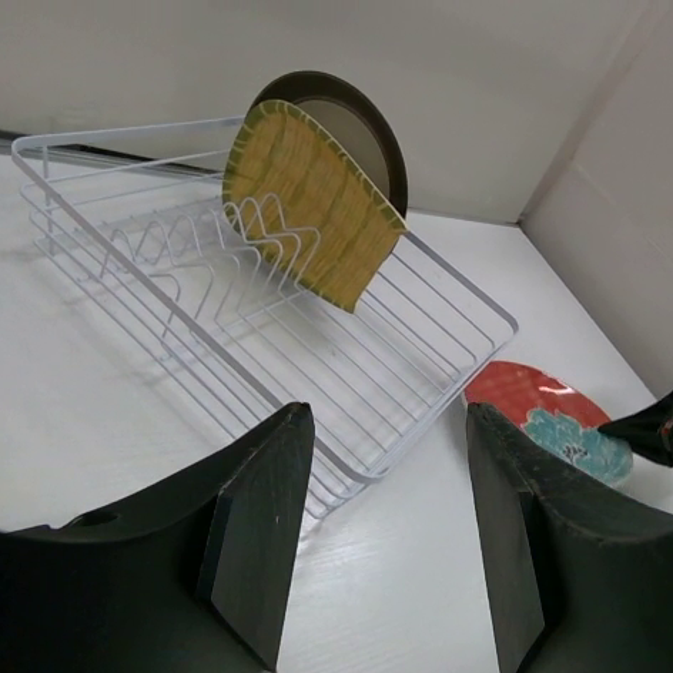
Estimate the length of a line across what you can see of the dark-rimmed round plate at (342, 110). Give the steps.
Actual size ≈ 15.7 cm
Opposite edges: (278, 77), (405, 172)
Size in pixels = √((405 − 278)² + (172 − 77)²) = 159 px
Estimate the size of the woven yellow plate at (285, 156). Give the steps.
Actual size ≈ 20.1 cm
Opposite edges: (233, 148), (387, 257)
Size in pixels = √((387 − 233)² + (257 − 148)²) = 189 px
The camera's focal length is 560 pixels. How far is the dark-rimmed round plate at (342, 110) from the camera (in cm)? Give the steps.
Distance from the camera = focal length × actual size / size in pixels = 560 × 15.7 / 159 = 55.3 cm
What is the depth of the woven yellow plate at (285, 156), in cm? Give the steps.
Distance from the camera = focal length × actual size / size in pixels = 560 × 20.1 / 189 = 59.6 cm
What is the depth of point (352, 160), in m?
0.542
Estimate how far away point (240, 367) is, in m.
0.429
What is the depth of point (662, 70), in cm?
86.7
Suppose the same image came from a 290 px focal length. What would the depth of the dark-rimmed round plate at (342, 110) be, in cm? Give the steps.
Distance from the camera = focal length × actual size / size in pixels = 290 × 15.7 / 159 = 28.6 cm
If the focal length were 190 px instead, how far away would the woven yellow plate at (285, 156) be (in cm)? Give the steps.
Distance from the camera = focal length × actual size / size in pixels = 190 × 20.1 / 189 = 20.2 cm
